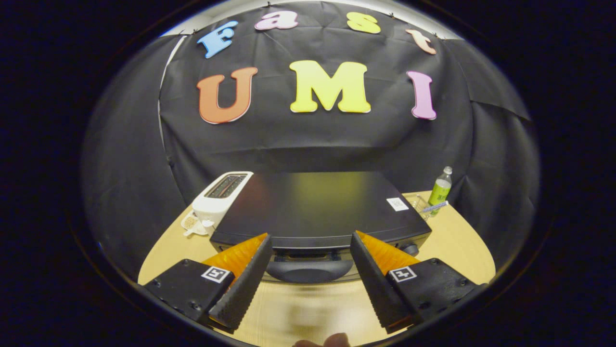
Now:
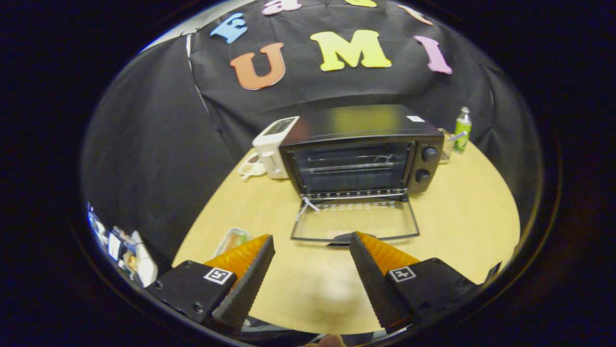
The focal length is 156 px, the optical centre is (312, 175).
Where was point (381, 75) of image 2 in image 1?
[357, 123]
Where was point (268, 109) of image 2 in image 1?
[223, 151]
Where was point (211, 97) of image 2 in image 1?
[168, 121]
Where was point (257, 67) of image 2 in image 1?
[221, 95]
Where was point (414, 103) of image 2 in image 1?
[387, 158]
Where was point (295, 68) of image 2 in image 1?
[261, 104]
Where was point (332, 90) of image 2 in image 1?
[296, 137]
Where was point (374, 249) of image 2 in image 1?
on the gripper
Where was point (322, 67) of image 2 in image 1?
[292, 107]
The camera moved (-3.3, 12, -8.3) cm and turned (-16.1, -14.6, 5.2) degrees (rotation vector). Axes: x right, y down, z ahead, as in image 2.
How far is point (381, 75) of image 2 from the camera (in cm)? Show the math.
In image 1: (357, 123)
Lens distortion: too large to triangulate
Depth by eye: about 53.2 cm
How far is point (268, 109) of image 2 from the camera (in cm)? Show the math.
In image 1: (223, 151)
Lens distortion: too large to triangulate
Depth by eye: about 70.2 cm
